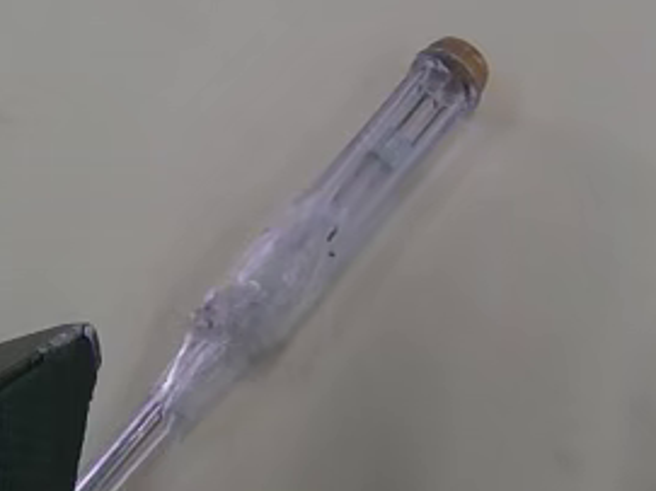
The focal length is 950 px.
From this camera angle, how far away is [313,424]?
5.68 inches

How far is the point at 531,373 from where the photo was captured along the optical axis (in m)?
0.149

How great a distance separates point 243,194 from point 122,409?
45 millimetres

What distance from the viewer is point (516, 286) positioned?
0.159 metres

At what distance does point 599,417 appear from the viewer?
5.71 inches

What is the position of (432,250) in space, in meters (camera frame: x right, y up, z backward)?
(0.018, -0.001, -0.163)

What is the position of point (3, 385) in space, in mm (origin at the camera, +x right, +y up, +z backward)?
(-26, -11, -76)

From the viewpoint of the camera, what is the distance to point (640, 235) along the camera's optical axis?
165 millimetres

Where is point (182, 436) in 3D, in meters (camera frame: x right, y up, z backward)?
(-0.022, -0.029, -0.142)

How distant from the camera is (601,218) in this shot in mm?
167

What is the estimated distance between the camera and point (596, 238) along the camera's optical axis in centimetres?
16.5

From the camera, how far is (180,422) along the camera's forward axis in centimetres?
14.2

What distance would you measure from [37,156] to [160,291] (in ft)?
0.125

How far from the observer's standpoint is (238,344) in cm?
14.5

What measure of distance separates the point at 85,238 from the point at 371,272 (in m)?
0.049
